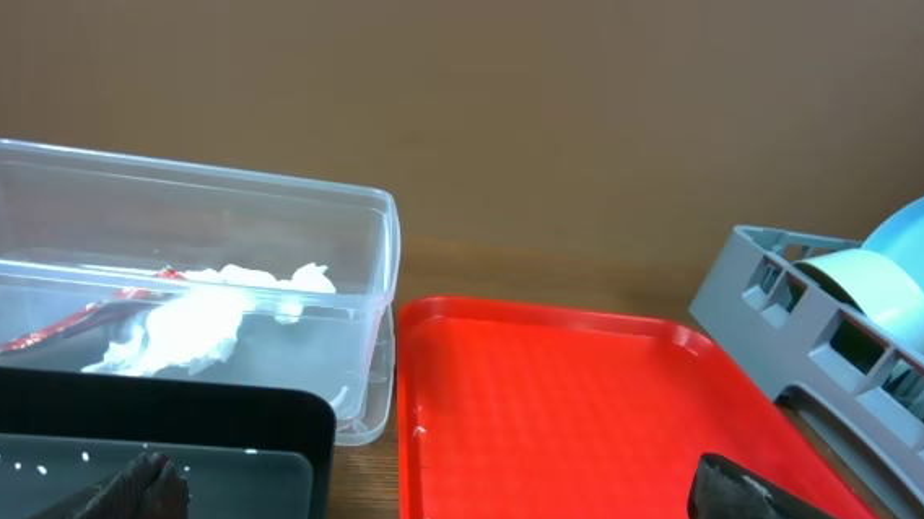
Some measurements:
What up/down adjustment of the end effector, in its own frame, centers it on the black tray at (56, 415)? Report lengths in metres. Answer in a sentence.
The gripper's vertical error to the black tray at (56, 415), expressed in its own frame, is 0.113 m down.
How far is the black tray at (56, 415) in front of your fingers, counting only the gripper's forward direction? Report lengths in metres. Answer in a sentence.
The forward offset of the black tray at (56, 415) from the gripper's fingertips along the gripper's axis is 0.156 m.
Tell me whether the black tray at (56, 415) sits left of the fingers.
yes
